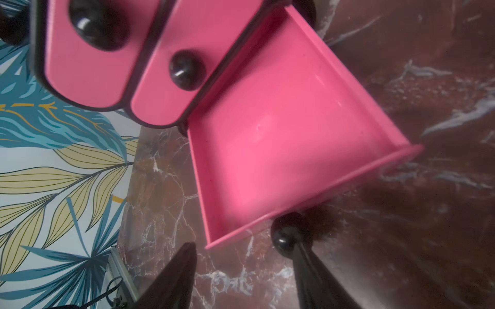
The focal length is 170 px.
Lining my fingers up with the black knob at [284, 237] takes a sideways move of three centimetres to the right.
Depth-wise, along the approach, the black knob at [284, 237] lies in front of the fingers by two centimetres.
